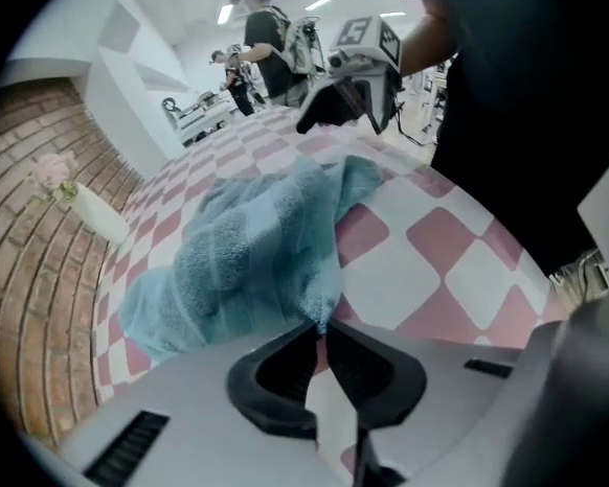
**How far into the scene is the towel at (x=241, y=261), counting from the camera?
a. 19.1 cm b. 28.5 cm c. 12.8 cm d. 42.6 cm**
c

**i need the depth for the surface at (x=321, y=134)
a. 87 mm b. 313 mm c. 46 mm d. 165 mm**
b

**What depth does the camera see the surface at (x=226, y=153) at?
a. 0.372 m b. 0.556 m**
a

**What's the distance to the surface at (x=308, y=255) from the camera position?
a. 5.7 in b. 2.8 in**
a

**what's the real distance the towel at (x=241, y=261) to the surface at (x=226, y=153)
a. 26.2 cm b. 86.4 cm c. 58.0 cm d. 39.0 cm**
d

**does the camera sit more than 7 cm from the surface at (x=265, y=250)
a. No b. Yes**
b

